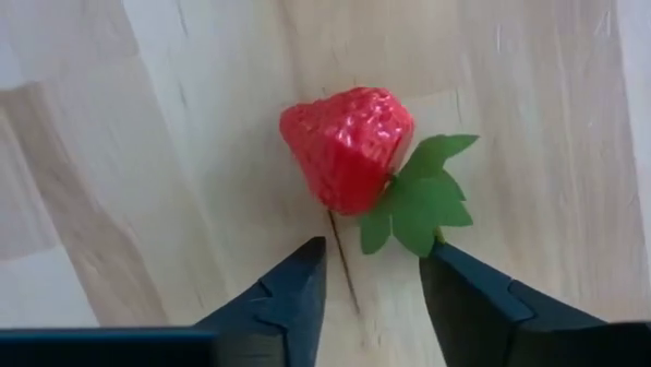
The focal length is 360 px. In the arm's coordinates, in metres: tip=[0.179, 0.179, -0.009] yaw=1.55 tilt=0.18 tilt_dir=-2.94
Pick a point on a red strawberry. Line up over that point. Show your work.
Red strawberry: pixel (348, 148)
Spot straight below the gripper: (380, 253)
Error right in the image: about -0.009 m
Error up in the image: about 0.033 m
Image right, in the arm's axes = (cos(yaw), sin(yaw)) = (cos(1.55), sin(1.55)) = (0.021, 1.000)
Image up, in the arm's axes = (-sin(yaw), cos(yaw)) = (-1.000, 0.021)
Move = error right * image right + error up * image up = -0.009 * (0.021, 1.000) + 0.033 * (-1.000, 0.021) = (-0.033, -0.008) m
New position = tip + move = (0.179, 0.179) + (-0.033, -0.008) = (0.146, 0.171) m
Length of the move = sqrt((-0.033)^2 + (-0.008)^2) = 0.034 m
Lined up to begin with (within 0.02 m)? 0.034 >= 0.02, so no
